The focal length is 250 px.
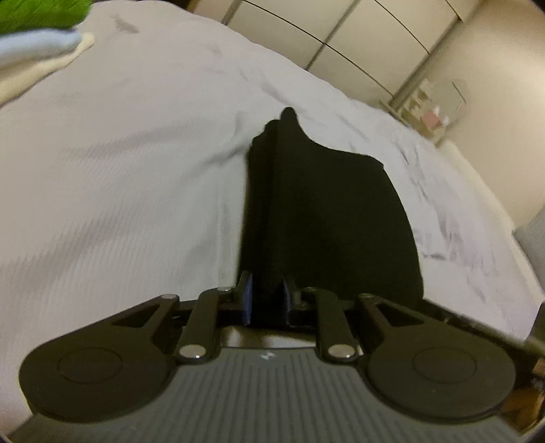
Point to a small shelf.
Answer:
(429, 109)

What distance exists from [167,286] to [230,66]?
433 millimetres

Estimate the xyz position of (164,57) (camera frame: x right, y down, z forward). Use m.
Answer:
(-0.157, -0.243, 0.300)

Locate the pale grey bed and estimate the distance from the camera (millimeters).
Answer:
(119, 170), 158 millimeters

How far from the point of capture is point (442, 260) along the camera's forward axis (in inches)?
18.39

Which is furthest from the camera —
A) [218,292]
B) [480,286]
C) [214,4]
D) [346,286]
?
[214,4]

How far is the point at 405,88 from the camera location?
6.058 feet

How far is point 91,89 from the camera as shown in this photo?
0.19 m

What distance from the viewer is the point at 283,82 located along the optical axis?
0.55m

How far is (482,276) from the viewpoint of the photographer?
544 millimetres

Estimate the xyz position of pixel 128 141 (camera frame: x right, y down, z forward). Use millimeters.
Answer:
(-116, -64, 179)

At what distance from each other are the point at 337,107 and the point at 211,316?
749 mm

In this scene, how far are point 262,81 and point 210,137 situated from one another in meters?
0.29

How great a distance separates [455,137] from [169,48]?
1.94 m

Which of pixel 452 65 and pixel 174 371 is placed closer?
pixel 174 371

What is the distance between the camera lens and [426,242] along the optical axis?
1.527 ft

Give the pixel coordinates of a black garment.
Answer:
[324, 211]

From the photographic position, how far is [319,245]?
0.586 ft

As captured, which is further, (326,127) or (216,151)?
(326,127)

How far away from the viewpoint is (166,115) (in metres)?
0.23
